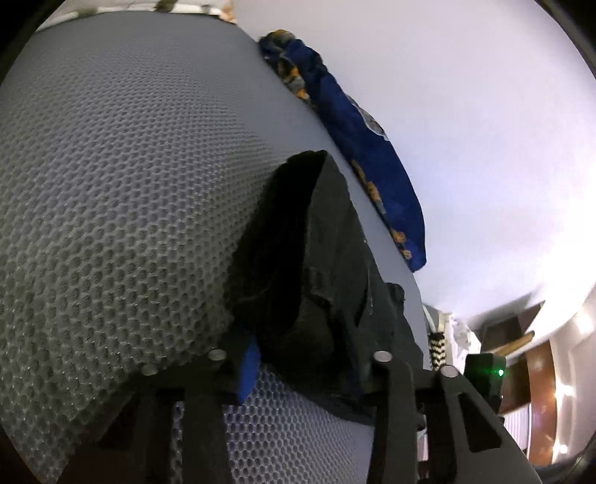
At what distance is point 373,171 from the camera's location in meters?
0.49

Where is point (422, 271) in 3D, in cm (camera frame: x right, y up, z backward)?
(56.4, -8.6, -93.2)

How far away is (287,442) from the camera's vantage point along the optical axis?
0.11 m

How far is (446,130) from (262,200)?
60.7cm

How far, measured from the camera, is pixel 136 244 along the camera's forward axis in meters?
0.09

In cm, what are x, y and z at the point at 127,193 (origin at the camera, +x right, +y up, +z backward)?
(-8.3, 2.9, -8.6)

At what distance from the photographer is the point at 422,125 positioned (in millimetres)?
481

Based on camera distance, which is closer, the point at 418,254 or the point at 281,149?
the point at 281,149

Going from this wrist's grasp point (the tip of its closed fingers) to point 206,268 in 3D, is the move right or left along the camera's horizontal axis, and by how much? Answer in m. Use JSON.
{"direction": "left", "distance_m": 0.049}

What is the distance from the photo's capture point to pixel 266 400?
0.12 metres

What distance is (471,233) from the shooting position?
0.73 metres

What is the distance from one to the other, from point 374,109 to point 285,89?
0.27 metres

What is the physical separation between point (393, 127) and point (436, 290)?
0.89 meters

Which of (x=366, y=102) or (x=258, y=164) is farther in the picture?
(x=366, y=102)

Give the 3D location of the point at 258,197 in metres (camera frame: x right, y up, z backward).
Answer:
(-0.031, 0.043, -0.174)

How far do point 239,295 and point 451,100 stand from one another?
2.193 ft

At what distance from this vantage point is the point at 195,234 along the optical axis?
0.380 ft

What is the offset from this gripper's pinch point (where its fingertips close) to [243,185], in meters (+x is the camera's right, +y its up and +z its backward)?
(-0.040, 0.084, -0.033)

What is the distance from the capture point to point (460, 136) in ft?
1.55

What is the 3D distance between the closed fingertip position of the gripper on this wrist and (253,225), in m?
0.07

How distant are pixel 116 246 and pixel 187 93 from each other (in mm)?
139

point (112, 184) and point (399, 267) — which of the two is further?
point (399, 267)

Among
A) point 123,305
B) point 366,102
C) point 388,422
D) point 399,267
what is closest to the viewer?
point 388,422

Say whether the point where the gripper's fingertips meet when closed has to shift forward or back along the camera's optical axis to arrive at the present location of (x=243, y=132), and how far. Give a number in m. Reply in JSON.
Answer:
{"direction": "forward", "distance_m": 0.054}

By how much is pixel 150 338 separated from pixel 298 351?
0.212 ft

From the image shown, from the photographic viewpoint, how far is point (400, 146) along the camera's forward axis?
1.777 feet

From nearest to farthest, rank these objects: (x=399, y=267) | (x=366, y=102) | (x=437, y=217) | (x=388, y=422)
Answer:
(x=388, y=422), (x=366, y=102), (x=399, y=267), (x=437, y=217)
